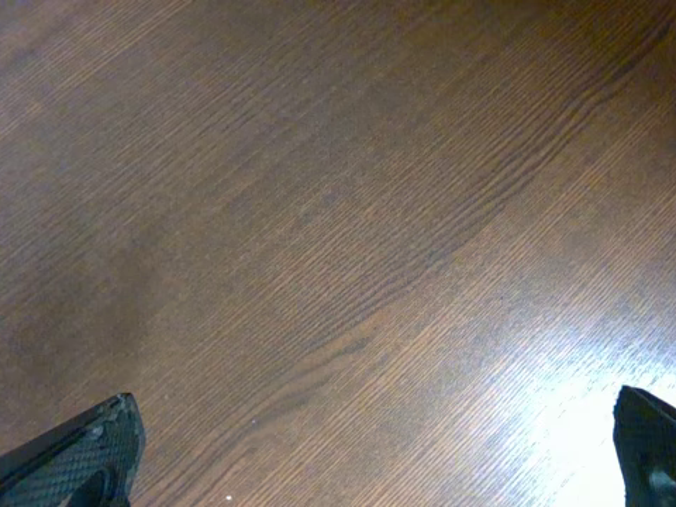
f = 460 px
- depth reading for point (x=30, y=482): 0.06 m.
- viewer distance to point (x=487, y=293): 0.31 m.
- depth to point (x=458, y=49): 0.35 m.
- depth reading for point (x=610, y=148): 0.33 m.
